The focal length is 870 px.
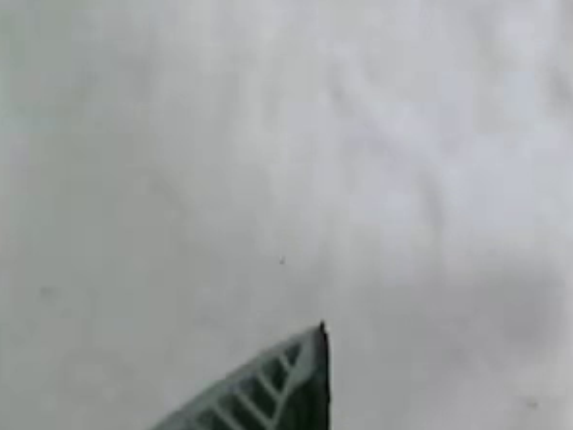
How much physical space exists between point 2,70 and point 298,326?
0.253 ft

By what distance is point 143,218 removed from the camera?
0.164 m

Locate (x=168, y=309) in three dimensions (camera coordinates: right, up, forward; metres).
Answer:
(-0.021, -0.017, 0.162)

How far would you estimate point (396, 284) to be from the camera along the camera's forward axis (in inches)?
5.85

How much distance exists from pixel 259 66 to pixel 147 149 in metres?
0.026

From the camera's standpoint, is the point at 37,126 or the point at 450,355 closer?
the point at 450,355

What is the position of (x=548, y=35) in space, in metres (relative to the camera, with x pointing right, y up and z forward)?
(0.044, 0.030, 0.142)

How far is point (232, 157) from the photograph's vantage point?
16.0cm

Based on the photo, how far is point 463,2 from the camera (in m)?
0.147

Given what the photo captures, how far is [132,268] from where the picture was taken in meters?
0.165

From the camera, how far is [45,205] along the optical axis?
17.1cm

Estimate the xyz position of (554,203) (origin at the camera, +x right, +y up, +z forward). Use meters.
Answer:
(0.044, 0.002, 0.141)

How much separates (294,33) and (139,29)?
0.030m

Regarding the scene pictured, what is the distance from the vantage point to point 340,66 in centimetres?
15.4

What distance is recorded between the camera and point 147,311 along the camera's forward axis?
163 millimetres

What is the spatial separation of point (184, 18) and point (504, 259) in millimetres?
74

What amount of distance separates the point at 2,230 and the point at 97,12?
4.5 cm

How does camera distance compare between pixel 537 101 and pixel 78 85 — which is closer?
pixel 537 101

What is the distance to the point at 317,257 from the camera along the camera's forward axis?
0.153 meters

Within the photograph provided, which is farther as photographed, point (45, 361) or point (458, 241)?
point (45, 361)

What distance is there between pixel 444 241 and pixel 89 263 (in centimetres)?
6.7
